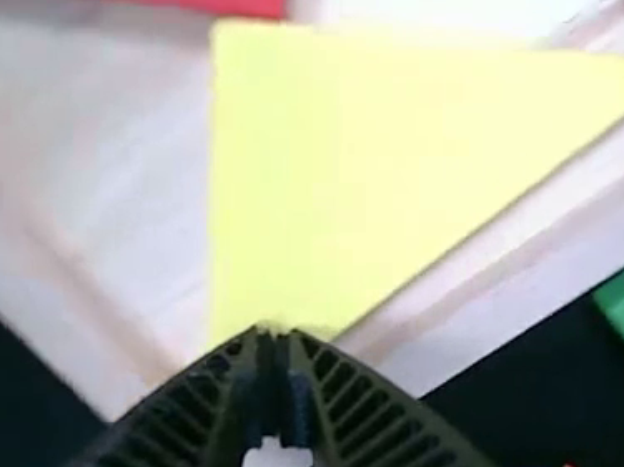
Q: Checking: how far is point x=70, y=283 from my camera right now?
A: I'd say 13.4 centimeters.
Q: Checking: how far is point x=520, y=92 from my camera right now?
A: I'd say 12.5 centimeters.
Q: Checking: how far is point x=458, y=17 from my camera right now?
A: I'd say 12.3 centimeters.
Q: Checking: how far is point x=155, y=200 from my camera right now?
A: I'd say 13.1 centimeters.
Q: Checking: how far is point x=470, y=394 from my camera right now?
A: I'd say 13.8 centimeters.
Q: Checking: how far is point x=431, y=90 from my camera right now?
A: I'd say 12.6 centimeters.
